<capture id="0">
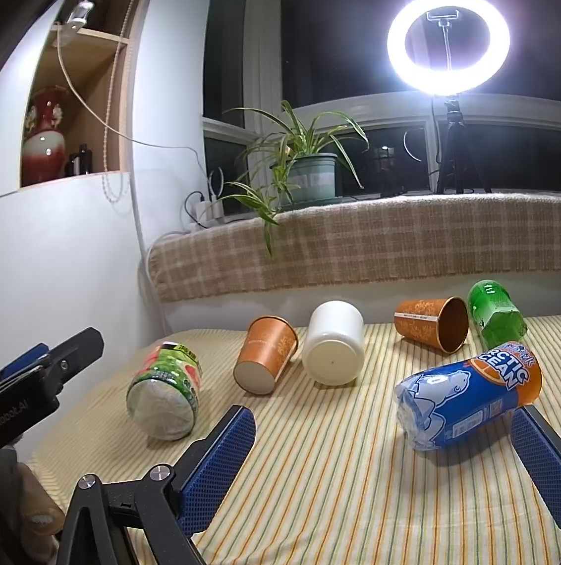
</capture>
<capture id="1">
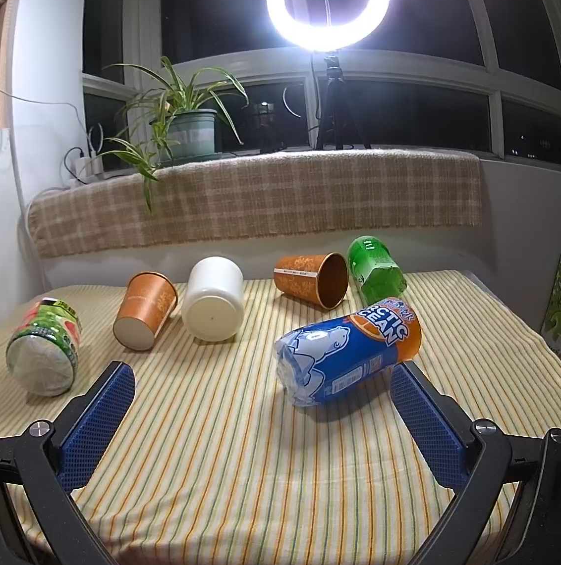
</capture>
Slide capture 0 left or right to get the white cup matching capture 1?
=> left
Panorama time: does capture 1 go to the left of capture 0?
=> no
